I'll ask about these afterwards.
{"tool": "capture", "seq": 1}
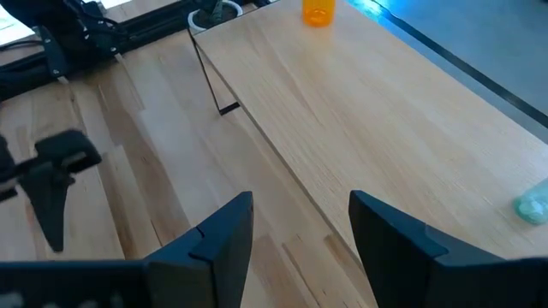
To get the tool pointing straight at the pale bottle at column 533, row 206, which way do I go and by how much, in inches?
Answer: right by 6.7 in, down by 1.9 in
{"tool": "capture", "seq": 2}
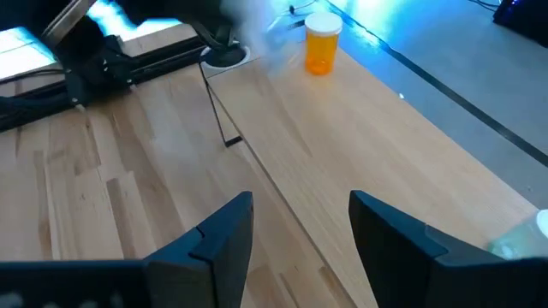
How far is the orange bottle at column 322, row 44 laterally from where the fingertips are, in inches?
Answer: right by 1.7 in
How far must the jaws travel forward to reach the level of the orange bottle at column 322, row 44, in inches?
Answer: 10.6 in
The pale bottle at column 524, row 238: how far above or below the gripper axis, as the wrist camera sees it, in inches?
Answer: down by 2.8 in
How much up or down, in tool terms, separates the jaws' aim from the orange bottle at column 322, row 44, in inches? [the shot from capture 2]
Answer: up by 2.5 in
